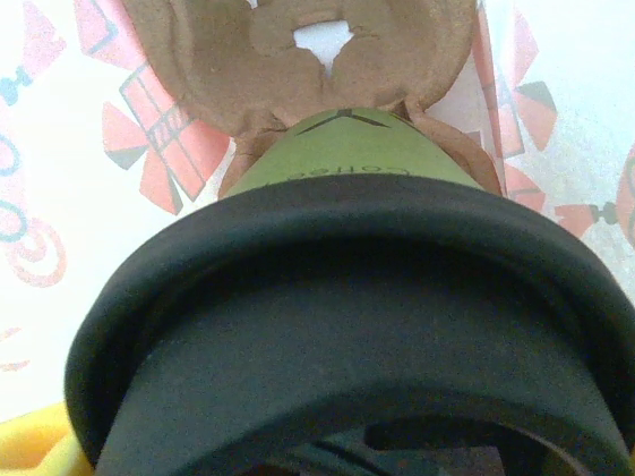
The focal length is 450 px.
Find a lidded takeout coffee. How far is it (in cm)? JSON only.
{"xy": [358, 283], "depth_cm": 5.8}
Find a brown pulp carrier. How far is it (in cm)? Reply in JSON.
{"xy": [300, 27], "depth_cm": 18.5}
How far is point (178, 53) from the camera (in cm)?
17.4
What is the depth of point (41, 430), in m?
0.075
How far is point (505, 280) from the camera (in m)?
0.066
